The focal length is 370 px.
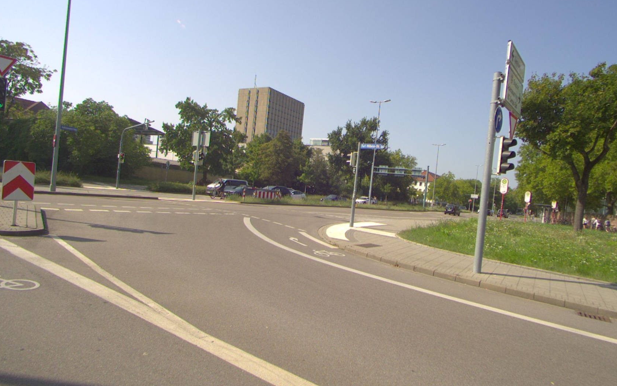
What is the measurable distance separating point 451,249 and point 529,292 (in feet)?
13.4

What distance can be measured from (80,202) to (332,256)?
36.1 ft

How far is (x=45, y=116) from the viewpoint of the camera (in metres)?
35.5

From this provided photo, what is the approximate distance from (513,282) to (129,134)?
3802 cm

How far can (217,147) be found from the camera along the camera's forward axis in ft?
155

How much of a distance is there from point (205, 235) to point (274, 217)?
20.1 ft

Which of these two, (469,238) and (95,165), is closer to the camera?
(469,238)

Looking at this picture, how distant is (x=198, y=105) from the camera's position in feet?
166

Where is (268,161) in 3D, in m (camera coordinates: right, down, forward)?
(-7.16, -5.40, 66.04)

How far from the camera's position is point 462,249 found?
36.8 feet

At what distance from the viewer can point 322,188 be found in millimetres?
75586

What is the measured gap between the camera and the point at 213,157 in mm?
47891

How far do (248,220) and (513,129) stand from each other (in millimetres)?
9620

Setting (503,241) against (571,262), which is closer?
(571,262)

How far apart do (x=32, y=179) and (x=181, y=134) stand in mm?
44216

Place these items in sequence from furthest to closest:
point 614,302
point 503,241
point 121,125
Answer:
point 121,125, point 503,241, point 614,302

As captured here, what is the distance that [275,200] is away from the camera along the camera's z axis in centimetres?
2915

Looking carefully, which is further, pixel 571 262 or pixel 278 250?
pixel 571 262

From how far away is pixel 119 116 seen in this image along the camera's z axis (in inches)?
1480

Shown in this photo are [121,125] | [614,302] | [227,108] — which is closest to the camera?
[614,302]

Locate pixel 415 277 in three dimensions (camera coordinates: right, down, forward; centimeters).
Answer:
(237, 179, 800)

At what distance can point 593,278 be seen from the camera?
352 inches

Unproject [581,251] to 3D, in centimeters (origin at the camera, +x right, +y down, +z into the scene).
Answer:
(852, 174, 1115)
